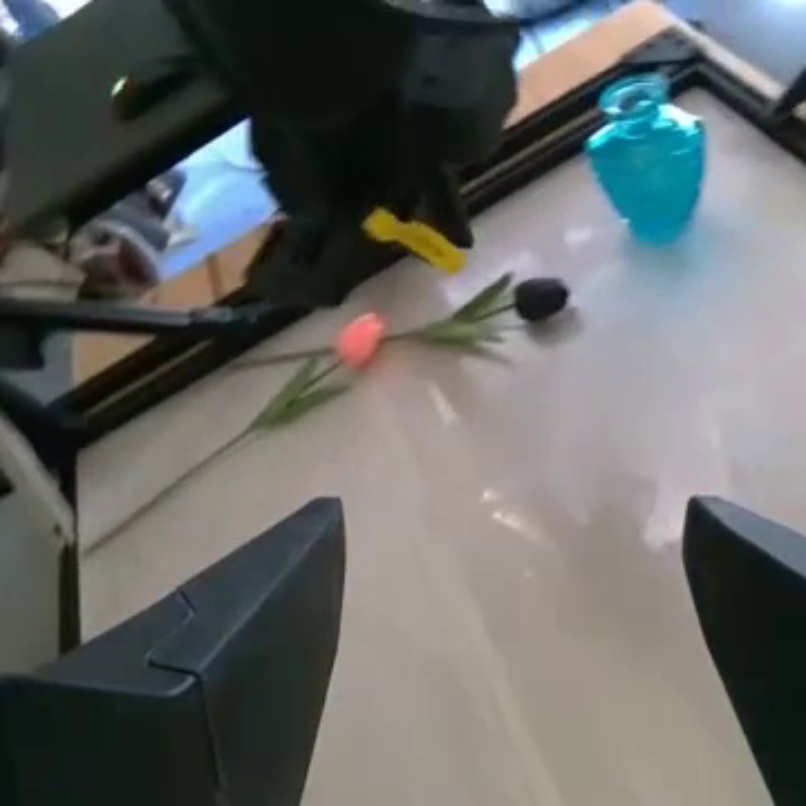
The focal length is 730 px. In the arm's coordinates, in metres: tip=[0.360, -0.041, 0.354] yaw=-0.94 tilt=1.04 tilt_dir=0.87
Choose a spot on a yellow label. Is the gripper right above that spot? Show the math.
Yellow label: at (390, 231)
Where the gripper would land: below the image
Gap right in the image ~ -0.088 m
Gap up in the image ~ 0.212 m
Image right, in the arm's axes = (cos(yaw), sin(yaw)) = (cos(-0.94), sin(-0.94)) = (0.590, -0.808)
Image up, in the arm's axes = (-sin(yaw), cos(yaw)) = (0.808, 0.590)
Move = gap right * image right + gap up * image up = -0.088 * (0.590, -0.808) + 0.212 * (0.808, 0.590) = (0.119, 0.196) m
New position = tip + move = (0.360, -0.041) + (0.119, 0.196) = (0.479, 0.155) m
Distance to move = sqrt(0.119**2 + 0.196**2) = 0.229 m
Lined up (within 0.02 m)? 0.229 >= 0.02, so no
